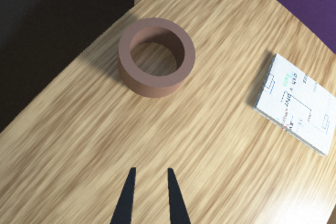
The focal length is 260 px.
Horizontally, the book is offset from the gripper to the right.
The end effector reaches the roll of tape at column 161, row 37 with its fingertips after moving 1 cm right, 4 cm up and 27 cm forward.
